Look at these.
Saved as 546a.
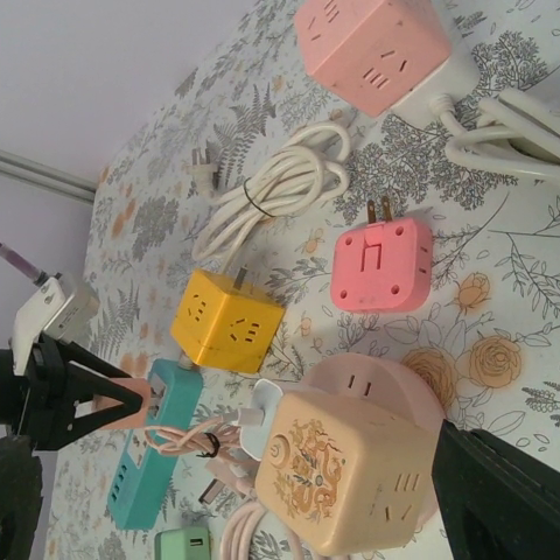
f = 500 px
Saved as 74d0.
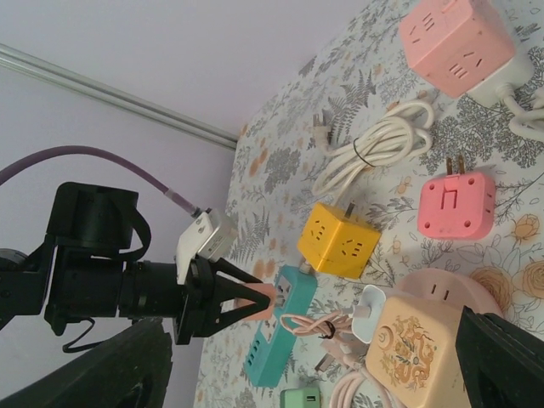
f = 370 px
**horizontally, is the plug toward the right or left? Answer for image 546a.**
Right.

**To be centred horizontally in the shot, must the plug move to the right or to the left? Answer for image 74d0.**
Left.

